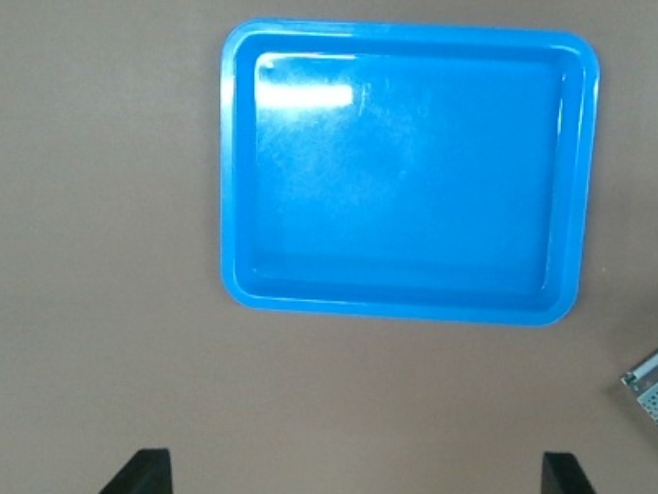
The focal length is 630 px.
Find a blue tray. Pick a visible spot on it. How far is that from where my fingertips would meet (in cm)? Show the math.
Where the fingertips would meet: pixel (356, 487), depth ≈ 16.4 cm
Blue tray: pixel (407, 162), depth ≈ 59.0 cm
Ahead = object depth − fingertip depth = 59.0 − 16.4 = 42.6 cm
Right of the fingertips ≈ 2.1 cm
Down from the fingertips ≈ -14.4 cm
Distance = √(ahead² + right² + down²) = √(42.6² + 2.1² + (-14.4)²) = 45.0 cm
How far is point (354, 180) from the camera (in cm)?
59.5
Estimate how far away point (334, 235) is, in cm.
60.6
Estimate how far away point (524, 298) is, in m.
0.602
